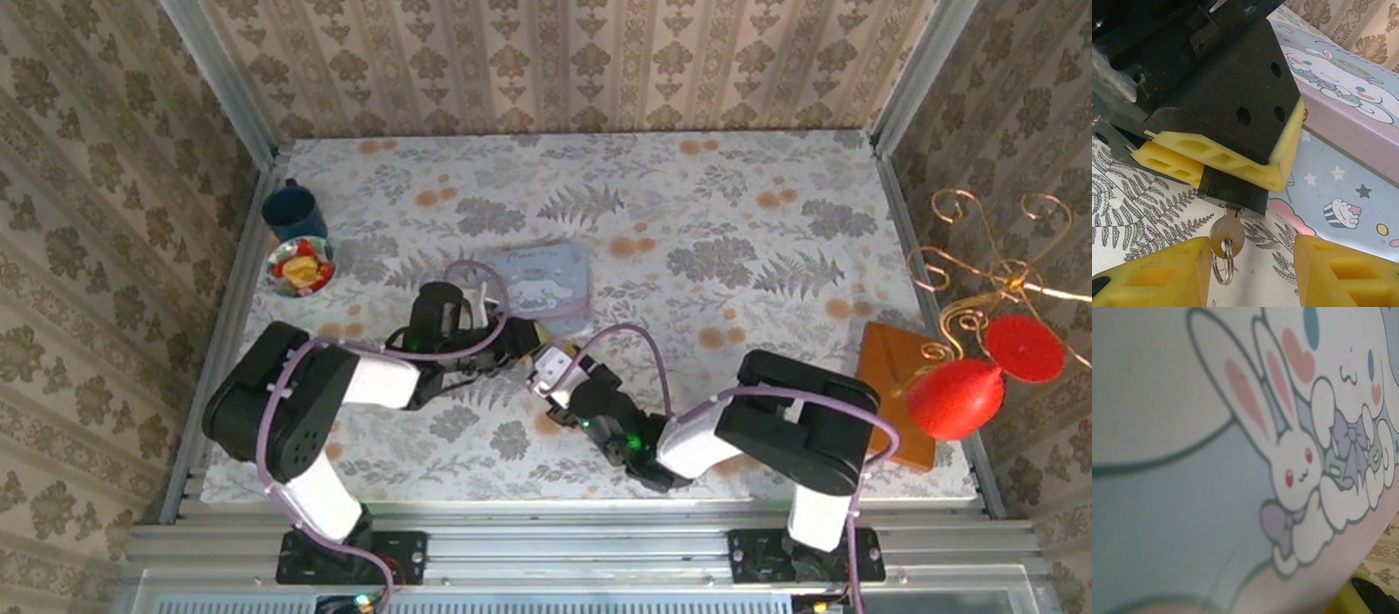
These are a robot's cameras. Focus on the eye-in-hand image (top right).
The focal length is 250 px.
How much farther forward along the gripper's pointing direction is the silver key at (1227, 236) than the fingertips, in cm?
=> ~0.7 centimeters
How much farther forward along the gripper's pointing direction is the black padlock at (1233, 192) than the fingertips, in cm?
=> ~1.4 centimeters
